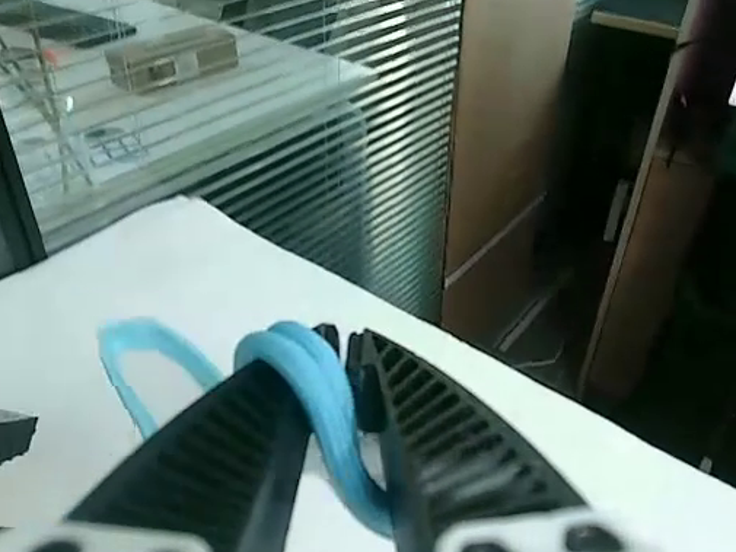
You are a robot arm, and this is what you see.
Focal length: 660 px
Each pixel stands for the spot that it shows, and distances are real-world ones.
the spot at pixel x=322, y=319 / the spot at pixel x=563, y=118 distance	1304 mm
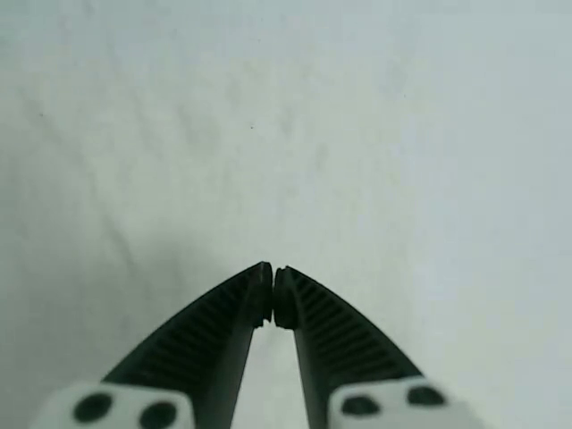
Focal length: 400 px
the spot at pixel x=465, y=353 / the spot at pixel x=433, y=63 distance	162 mm
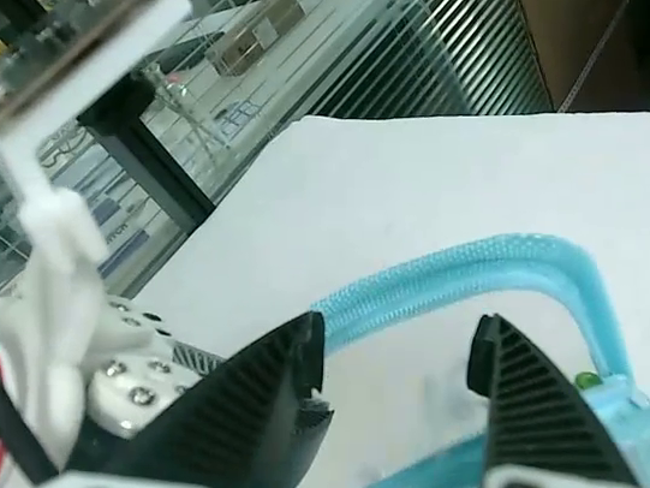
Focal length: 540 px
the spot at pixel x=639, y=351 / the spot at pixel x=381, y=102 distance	709 mm
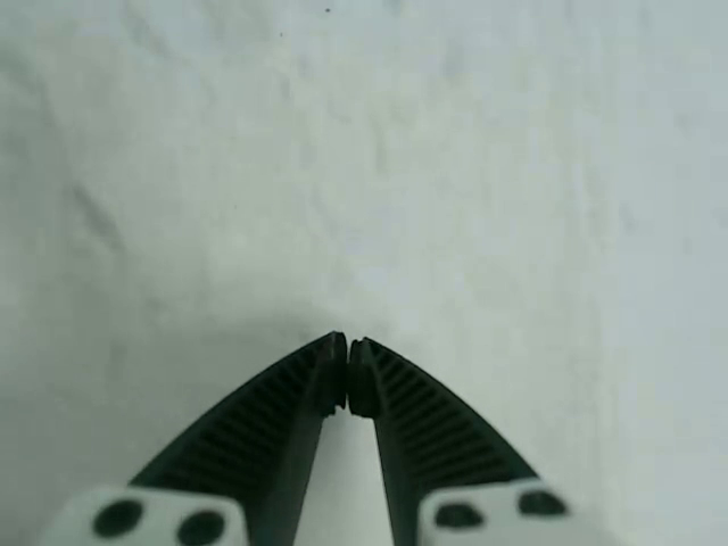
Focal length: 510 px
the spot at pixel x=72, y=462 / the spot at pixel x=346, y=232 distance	102 mm
